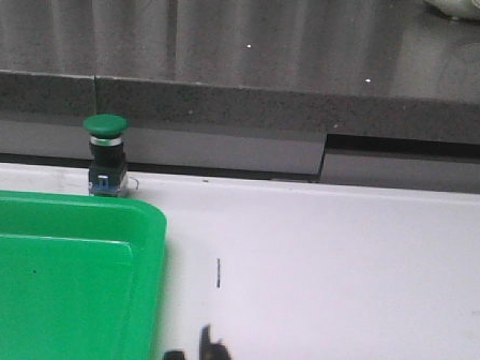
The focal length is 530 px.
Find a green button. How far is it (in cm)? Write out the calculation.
Pixel: (103, 125)
Edge pixels: (84, 125), (128, 125)
Span in the image = 128 - 84 = 44 px
Actual span ≈ 3.7 cm
Distance = focal length × actual span / span in the image = 530 × 3.7 / 44 = 44.6 cm
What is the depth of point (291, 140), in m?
0.52
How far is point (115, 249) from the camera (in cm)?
41.9
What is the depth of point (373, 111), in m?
0.49
